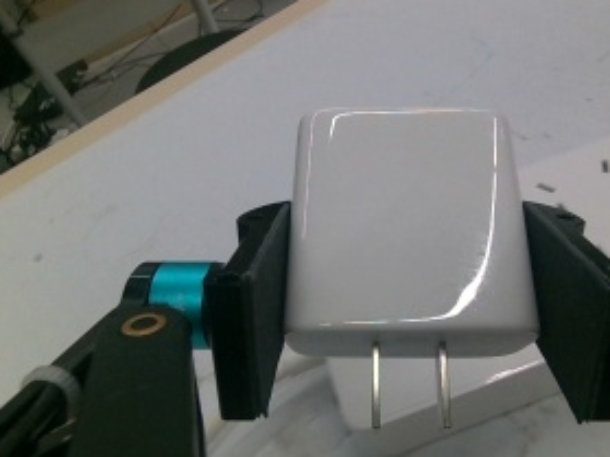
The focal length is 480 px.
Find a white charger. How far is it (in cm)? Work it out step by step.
Position in the image: (403, 235)
Edge pixels: (289, 270), (530, 270)
Apparent size = 530 - 289 = 241 px
Real size ≈ 4.2 cm
Depth = focal length * real size / apparent size = 480 * 4.2 / 241 = 8.4 cm
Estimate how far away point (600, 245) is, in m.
0.177
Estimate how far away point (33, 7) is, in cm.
183.4
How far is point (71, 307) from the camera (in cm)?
25.3
